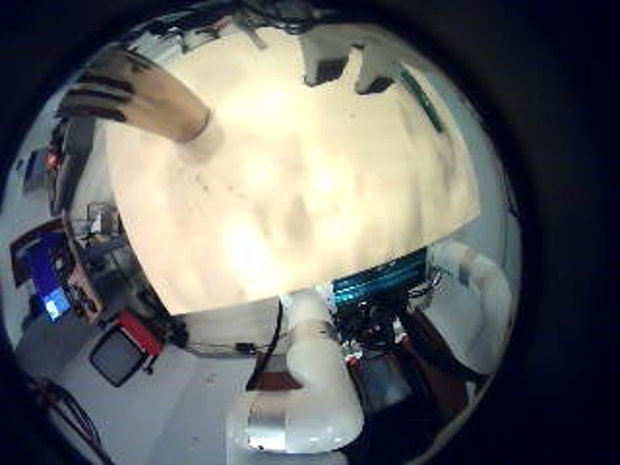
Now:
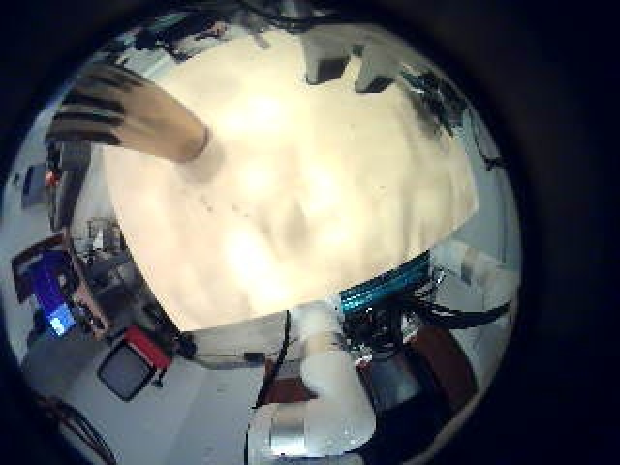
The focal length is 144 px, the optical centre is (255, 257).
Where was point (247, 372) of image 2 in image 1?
[237, 363]
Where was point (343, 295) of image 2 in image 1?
[336, 285]
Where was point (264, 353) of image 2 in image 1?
[255, 344]
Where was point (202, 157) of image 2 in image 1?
[202, 139]
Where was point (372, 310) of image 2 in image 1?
[365, 305]
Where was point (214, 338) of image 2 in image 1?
[207, 327]
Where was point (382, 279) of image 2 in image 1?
[377, 273]
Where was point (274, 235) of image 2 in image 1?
[269, 219]
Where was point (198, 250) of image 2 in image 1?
[193, 231]
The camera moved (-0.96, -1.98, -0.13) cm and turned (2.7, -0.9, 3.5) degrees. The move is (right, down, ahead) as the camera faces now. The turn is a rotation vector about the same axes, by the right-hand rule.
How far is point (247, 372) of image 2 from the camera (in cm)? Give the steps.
Same point in image 1: (237, 363)
Lens distortion: too large to triangulate
Depth by eye ≈ 135.0 cm
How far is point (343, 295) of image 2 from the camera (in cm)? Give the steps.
Same point in image 1: (336, 285)
Lens distortion: too large to triangulate
Depth by eye ≈ 34.0 cm
